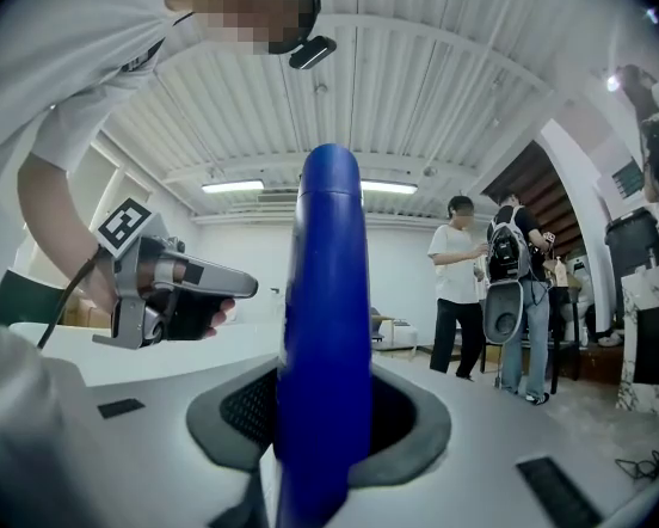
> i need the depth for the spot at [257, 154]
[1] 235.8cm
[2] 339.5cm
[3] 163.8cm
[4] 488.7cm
[1]
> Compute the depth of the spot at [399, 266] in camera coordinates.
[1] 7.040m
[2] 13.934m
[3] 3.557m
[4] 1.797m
[3]
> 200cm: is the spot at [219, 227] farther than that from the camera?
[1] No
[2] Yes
[2]
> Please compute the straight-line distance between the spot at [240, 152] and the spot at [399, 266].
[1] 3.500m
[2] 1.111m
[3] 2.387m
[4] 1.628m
[1]
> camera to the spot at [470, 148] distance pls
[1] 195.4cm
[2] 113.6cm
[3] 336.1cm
[1]
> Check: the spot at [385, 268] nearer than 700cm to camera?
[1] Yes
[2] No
[1]
